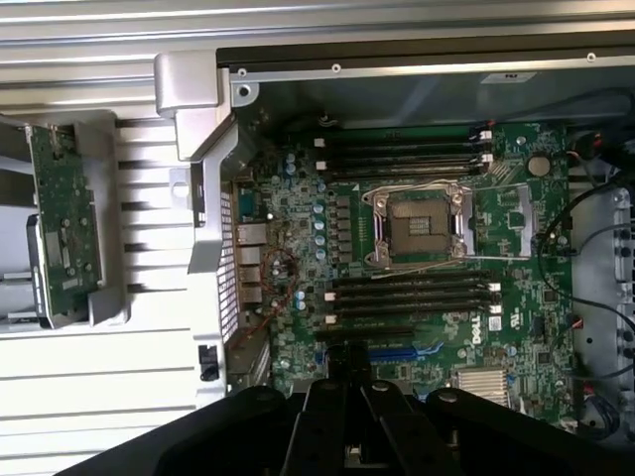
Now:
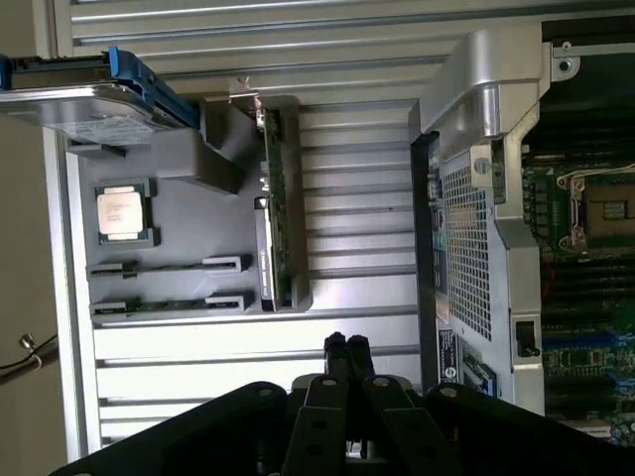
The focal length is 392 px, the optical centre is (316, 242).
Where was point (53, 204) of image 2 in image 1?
out of view
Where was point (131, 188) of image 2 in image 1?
out of view
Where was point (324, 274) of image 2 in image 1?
[146, 288]
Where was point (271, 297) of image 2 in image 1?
[46, 315]
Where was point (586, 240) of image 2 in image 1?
[390, 256]
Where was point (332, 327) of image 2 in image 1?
[150, 341]
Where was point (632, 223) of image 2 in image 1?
[436, 239]
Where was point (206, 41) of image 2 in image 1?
[23, 54]
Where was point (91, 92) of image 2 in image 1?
out of view
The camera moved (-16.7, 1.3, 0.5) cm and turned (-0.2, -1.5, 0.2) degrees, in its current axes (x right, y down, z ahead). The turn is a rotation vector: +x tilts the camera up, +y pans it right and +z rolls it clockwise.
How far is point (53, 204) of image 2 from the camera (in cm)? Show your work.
Match in image 1: out of view, so can't triangulate
Depth ≈ 38.5 cm
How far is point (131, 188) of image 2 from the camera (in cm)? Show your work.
Match in image 1: out of view, so can't triangulate
Depth ≈ 36.4 cm
